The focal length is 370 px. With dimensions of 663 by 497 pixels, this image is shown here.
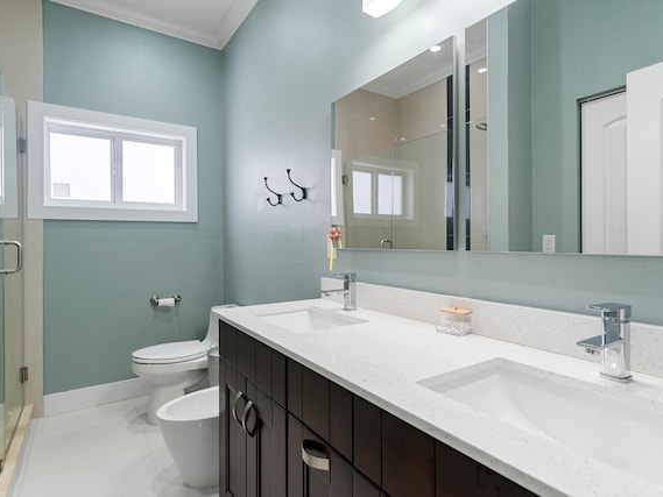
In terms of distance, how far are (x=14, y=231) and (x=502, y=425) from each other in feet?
9.02

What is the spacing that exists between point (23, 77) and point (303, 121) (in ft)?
6.29

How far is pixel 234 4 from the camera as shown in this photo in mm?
2650

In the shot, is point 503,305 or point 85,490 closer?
point 503,305

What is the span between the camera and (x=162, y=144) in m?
3.02

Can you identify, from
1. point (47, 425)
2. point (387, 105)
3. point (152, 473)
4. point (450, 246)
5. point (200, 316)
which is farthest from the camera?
point (200, 316)

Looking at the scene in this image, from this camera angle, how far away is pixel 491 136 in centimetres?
110

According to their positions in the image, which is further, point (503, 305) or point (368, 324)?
point (368, 324)

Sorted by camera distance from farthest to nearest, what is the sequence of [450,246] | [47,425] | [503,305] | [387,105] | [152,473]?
[47,425], [152,473], [387,105], [450,246], [503,305]

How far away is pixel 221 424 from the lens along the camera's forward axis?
149 centimetres

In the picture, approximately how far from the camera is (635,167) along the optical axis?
80cm

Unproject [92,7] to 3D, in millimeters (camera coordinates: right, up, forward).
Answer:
(-1693, 1709, 2612)

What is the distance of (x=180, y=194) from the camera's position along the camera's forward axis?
121 inches

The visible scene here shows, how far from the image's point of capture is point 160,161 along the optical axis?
9.95 feet

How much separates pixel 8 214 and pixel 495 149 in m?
2.48

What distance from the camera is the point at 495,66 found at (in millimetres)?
1080

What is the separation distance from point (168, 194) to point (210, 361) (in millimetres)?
1471

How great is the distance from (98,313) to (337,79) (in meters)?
2.31

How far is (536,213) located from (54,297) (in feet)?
9.57

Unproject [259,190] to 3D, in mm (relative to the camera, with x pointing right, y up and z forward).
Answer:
(-498, 401, 2538)

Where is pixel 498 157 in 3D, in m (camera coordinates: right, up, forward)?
(0.49, 0.27, 1.08)

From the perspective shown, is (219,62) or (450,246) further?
(219,62)

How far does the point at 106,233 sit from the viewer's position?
8.86ft
